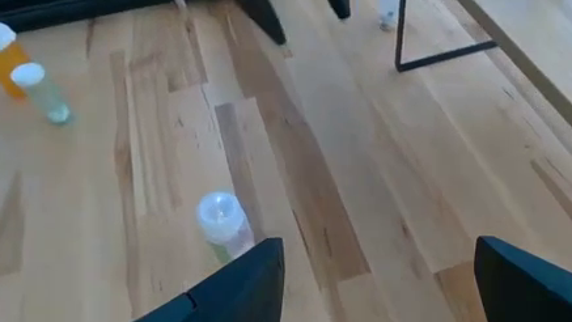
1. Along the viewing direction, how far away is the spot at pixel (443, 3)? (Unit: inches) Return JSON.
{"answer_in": 21.3}
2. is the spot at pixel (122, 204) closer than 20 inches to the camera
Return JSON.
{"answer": true}
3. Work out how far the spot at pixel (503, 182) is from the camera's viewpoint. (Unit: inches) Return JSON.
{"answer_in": 14.3}
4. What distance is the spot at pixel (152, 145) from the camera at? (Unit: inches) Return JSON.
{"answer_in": 17.6}
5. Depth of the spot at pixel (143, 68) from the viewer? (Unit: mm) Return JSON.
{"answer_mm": 527}
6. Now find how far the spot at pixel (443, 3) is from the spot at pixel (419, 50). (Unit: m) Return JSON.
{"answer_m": 0.104}
